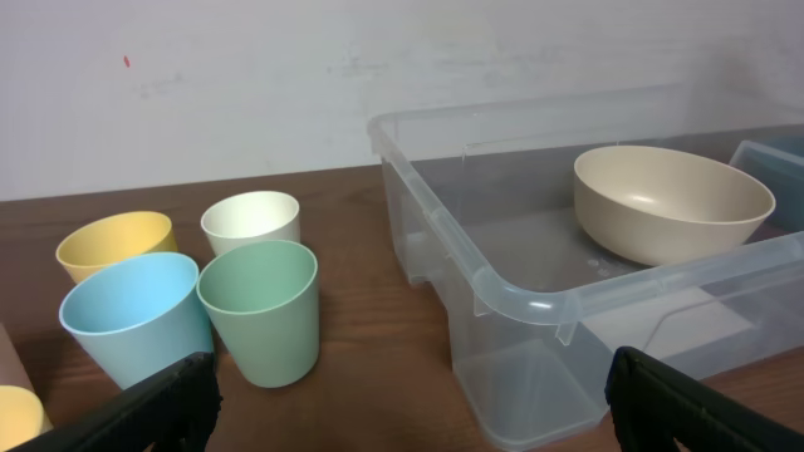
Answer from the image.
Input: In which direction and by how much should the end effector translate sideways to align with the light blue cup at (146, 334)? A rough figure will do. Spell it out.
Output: left fifteen centimetres
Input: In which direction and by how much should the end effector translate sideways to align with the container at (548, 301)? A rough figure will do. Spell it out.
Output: right six centimetres
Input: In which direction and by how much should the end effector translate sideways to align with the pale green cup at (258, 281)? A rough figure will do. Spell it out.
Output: left eleven centimetres
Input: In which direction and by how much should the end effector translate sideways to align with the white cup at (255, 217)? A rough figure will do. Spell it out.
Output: left thirteen centimetres
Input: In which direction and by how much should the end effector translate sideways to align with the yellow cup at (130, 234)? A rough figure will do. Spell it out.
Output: left twenty-three centimetres
